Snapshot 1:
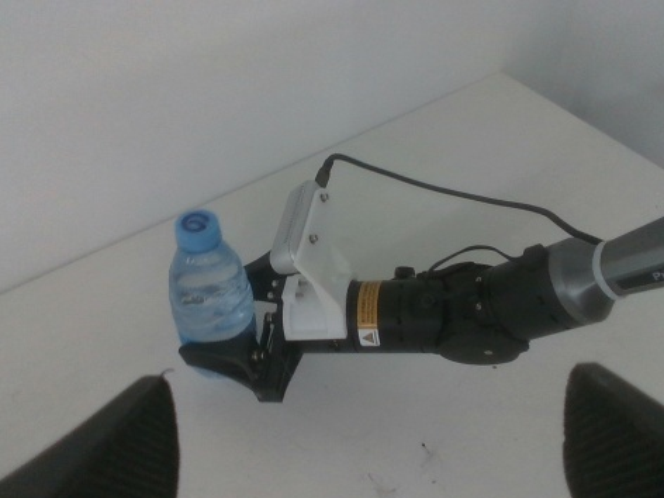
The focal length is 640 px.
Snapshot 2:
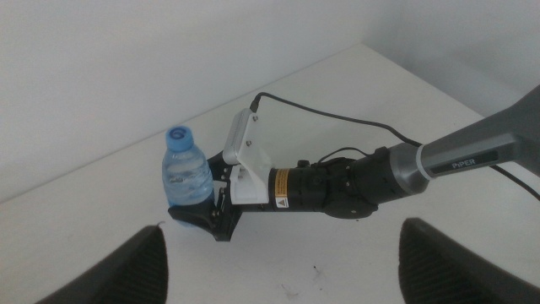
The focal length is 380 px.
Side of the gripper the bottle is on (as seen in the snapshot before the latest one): left
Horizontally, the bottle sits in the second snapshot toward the left.
